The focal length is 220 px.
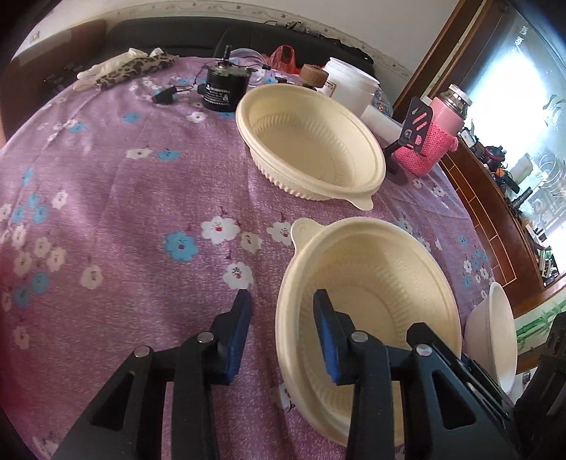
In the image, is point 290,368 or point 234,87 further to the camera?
point 234,87

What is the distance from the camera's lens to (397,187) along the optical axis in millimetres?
280

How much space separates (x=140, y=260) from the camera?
118mm

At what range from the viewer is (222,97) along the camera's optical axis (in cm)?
22.3

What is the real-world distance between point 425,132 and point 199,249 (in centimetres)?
34.4

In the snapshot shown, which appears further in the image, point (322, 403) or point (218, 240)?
point (218, 240)

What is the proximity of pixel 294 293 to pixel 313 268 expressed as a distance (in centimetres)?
2.5

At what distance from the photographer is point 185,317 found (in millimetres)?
111

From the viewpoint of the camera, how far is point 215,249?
0.140 metres

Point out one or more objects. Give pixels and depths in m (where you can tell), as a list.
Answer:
- wooden cabinet [495, 219]
- black motor [220, 90]: 0.214 m
- white bowl [495, 329]
- leopard cloth [134, 67]

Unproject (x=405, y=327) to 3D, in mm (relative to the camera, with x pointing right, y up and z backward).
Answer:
(101, -73, -148)

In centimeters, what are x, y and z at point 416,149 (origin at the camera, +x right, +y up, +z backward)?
(20.6, 13.7, -26.8)

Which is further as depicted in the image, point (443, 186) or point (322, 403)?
point (443, 186)

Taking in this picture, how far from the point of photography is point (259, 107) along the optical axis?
176 millimetres

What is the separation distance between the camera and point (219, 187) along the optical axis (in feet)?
0.557

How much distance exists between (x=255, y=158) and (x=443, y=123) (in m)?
0.306

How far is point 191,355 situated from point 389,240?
5.39 inches

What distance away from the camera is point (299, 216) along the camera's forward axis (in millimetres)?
182
